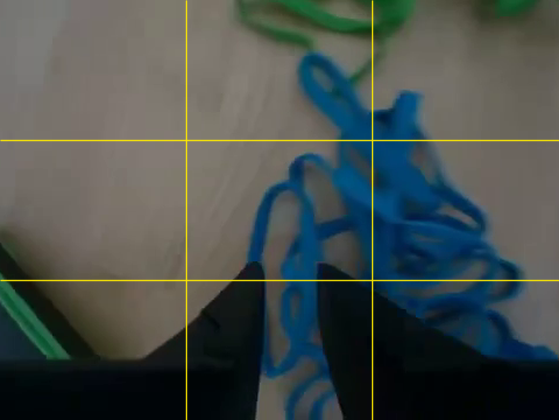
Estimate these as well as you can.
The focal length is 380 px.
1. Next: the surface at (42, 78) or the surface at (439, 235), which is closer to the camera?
the surface at (439, 235)
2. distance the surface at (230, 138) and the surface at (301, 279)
6.6 centimetres
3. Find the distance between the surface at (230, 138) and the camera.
16.0 centimetres
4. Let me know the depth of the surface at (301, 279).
14.6 centimetres
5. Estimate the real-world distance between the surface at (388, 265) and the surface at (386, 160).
3.9 centimetres
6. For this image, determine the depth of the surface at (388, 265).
14.1 centimetres
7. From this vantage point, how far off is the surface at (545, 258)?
14.7 centimetres
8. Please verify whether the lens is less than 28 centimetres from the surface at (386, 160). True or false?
true
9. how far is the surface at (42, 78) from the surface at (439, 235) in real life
18.5 centimetres
